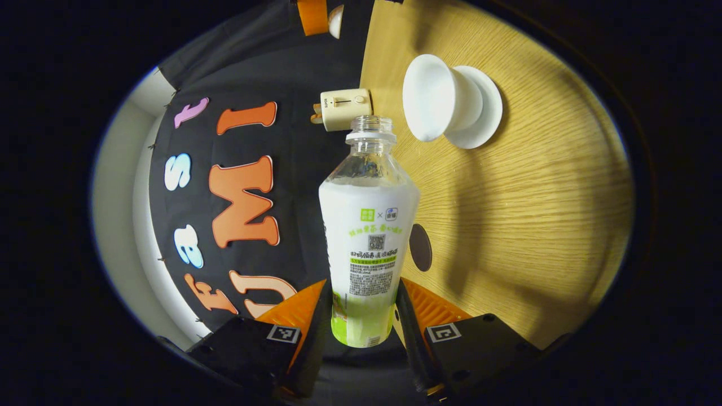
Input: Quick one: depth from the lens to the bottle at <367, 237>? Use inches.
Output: 3.4
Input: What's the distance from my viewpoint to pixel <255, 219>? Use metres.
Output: 0.599
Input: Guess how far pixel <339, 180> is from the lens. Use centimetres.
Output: 8.7
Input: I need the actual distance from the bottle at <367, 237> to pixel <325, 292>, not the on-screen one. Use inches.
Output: 2.6
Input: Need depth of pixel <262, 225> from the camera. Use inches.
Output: 23.7
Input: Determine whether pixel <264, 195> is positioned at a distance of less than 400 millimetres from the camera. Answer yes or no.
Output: No.
